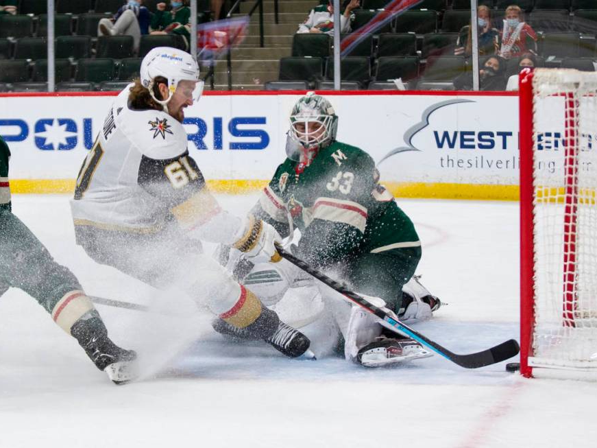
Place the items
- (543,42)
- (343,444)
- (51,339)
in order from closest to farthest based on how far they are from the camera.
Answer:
(343,444) < (51,339) < (543,42)

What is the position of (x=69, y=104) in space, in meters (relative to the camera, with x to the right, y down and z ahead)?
(-1.95, -1.02, 16.46)

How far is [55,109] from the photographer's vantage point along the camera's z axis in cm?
1646

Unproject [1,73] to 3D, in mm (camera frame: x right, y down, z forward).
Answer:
(-2650, -1337, 17206)

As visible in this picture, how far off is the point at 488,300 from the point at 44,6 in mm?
9409

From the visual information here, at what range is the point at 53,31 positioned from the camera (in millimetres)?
16834

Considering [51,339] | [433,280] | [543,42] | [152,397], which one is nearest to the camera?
[152,397]

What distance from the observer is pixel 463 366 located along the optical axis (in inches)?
244

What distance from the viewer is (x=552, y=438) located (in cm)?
484

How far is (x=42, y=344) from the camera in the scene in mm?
7035

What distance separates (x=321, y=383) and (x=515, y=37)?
32.4 ft

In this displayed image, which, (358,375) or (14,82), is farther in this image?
(14,82)

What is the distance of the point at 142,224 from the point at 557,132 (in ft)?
6.87

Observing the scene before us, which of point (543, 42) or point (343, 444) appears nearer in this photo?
point (343, 444)

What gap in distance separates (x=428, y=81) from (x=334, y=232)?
9.24m

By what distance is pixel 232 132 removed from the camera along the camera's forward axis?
16138 millimetres

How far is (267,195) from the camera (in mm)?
7453

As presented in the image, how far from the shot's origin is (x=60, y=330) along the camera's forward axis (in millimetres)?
7433

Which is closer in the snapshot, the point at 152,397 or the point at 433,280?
the point at 152,397

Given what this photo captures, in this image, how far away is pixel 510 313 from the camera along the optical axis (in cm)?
812

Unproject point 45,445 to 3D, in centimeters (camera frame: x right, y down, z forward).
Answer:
(-62, 54, 472)

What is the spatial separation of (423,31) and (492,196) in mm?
1612

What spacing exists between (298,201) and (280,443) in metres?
2.50
